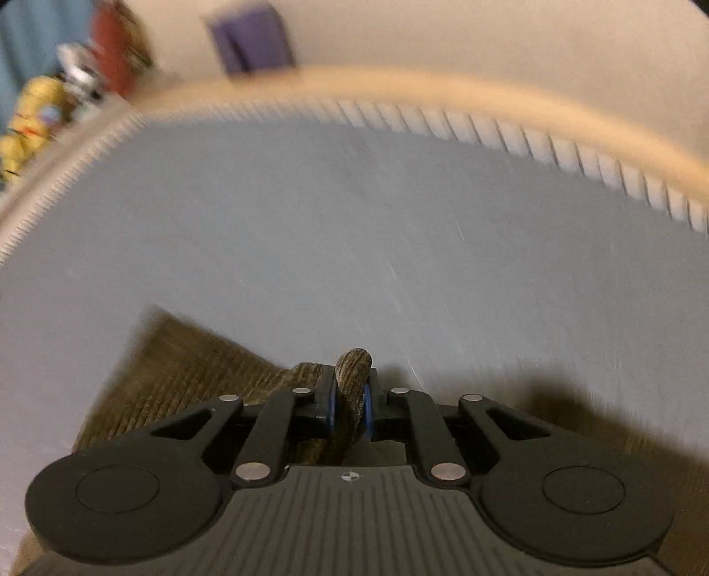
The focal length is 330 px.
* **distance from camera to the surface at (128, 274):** 0.31 m
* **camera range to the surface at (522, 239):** 0.22 m
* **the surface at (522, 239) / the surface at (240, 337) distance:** 0.22 m
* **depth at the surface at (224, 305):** 0.24 m
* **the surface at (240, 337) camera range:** 0.22 m
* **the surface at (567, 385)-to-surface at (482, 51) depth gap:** 0.43 m
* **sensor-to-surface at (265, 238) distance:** 0.28 m
